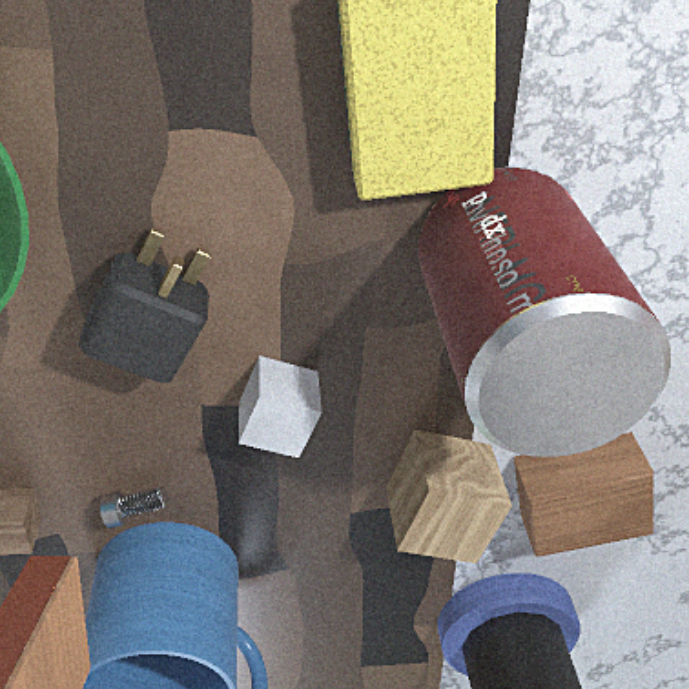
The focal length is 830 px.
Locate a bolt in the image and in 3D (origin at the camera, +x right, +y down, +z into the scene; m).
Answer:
(130,503), at (-0.116, 0.086, 0.450)

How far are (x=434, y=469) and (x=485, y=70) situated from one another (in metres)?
0.206

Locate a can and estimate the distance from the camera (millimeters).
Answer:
(538, 318), 280 millimeters

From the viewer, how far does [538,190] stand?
0.344m

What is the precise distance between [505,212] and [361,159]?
0.061 meters

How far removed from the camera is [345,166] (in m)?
0.358

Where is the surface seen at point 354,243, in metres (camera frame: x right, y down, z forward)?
(0.005, -0.047, 0.381)

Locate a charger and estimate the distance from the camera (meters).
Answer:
[146,312], 0.355 meters

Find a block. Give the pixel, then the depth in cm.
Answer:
(279,407), 39.4 cm

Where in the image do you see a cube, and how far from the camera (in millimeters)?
(447, 498), 421 millimeters

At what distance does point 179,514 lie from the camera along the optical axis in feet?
1.562

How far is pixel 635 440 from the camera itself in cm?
46.2

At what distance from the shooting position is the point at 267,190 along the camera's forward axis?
361 millimetres

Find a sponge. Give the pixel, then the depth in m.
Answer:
(420, 71), 0.309 m

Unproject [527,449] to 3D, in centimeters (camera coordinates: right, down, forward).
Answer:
(6.8, 3.9, 31.4)

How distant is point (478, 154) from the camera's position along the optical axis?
331 mm

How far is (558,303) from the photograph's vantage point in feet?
0.916

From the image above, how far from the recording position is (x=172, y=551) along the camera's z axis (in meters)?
0.463

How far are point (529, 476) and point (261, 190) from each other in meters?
0.217
